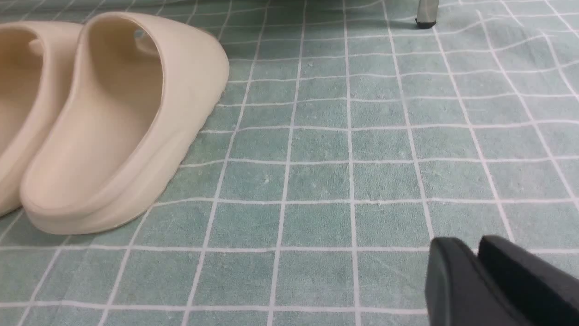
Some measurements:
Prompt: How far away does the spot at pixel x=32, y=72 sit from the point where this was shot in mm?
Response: 388

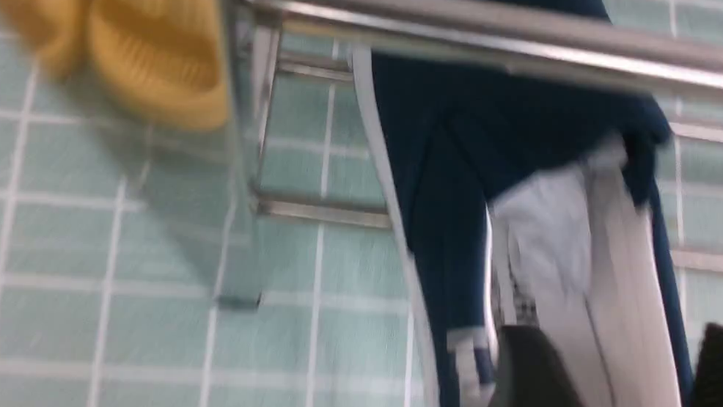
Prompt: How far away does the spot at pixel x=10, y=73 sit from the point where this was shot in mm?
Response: 317

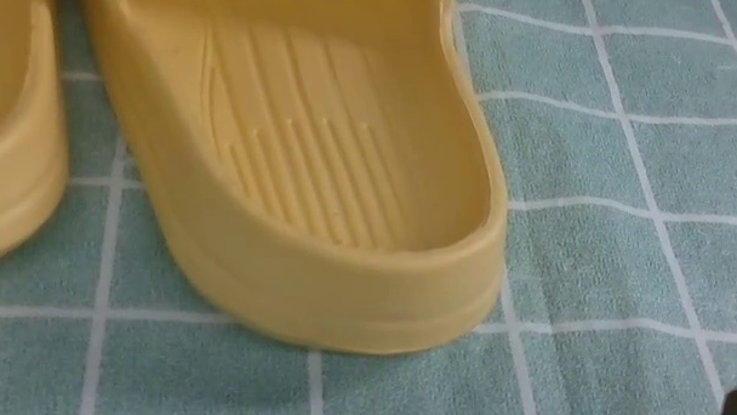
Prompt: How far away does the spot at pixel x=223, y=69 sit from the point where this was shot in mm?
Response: 282

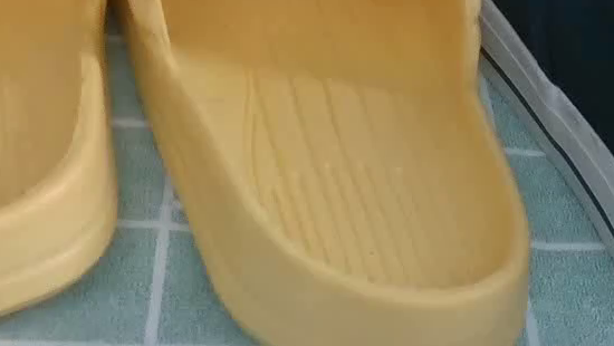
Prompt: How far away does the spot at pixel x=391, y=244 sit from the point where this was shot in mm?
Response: 251

